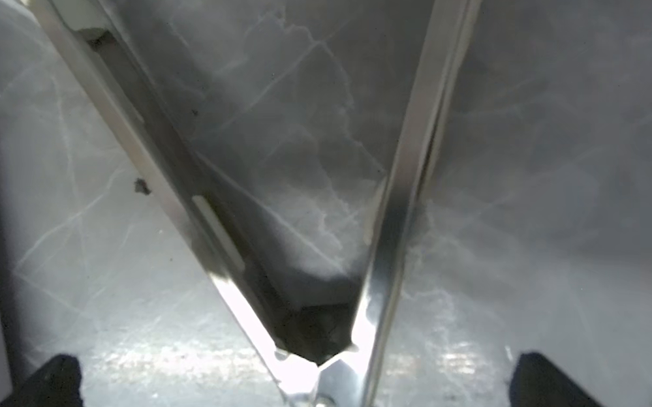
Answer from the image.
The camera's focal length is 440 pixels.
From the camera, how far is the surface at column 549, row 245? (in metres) 0.128
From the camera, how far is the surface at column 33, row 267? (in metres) 0.145
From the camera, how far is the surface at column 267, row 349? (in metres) 0.124
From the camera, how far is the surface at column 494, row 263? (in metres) 0.131
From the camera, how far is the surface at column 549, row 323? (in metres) 0.134
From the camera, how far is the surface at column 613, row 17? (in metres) 0.111
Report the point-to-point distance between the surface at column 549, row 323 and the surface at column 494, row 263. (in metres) 0.022
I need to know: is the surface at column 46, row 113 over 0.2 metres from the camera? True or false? False
